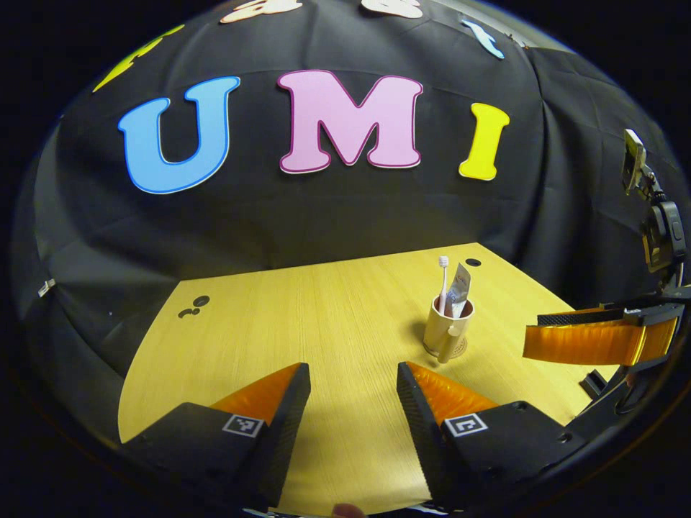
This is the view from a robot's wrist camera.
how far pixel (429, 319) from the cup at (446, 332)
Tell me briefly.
The cup at (446, 332) lies at a distance from pixel (429, 319) of about 71 mm.
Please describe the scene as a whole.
A light wooden tabletop stands before a black fabric backdrop decorated with large letters in several colours. A cup containing a toothbrush and a tube rests towards the right side of the table. Black gripper parts with orange surfaces extend into view from the bottom and the right.
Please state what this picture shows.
The picture shows a wide-angle view of a light wooden table holding a cup with a toothbrush and a tube in it, with black and orange gripper jaws in the foreground and colourful letters on a black backdrop.
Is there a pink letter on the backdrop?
Yes, there is.
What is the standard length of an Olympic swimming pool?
50 metres.
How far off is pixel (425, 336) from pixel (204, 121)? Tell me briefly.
The 3D distance between pixel (204, 121) and pixel (425, 336) comes to 689 mm.
